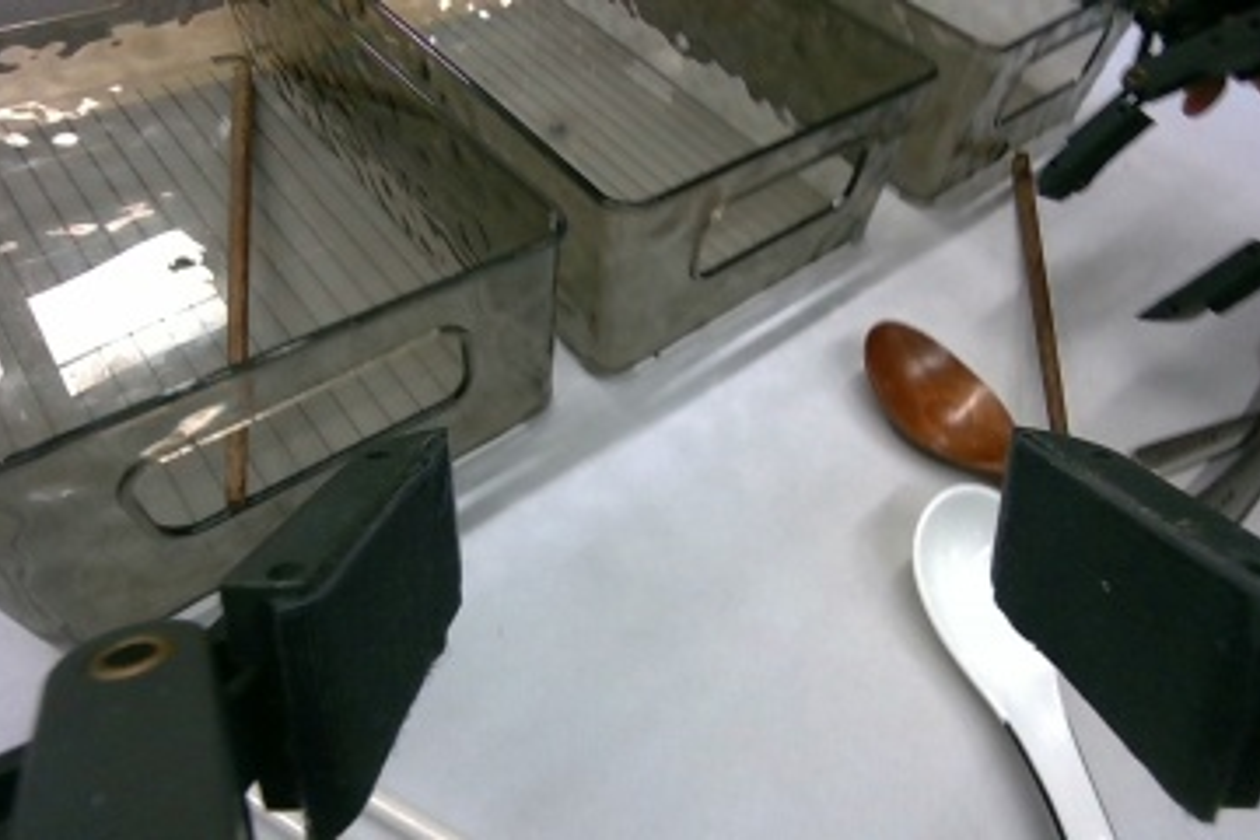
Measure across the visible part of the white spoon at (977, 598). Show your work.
True size ≈ 8.2 cm
Opposite edges: (941, 491), (1041, 786)
Apparent size = √((1041 - 941)² + (786 - 491)²) = 311 px
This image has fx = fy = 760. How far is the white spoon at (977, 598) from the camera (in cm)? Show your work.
Depth = focal length · true size / apparent size = 760 · 8.2 / 311 = 20.0 cm
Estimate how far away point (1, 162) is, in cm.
29.1
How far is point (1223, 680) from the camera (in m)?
0.066
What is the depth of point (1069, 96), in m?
0.380
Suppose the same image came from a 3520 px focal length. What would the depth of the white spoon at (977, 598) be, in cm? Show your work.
Depth = focal length · true size / apparent size = 3520 · 8.2 / 311 = 92.8 cm
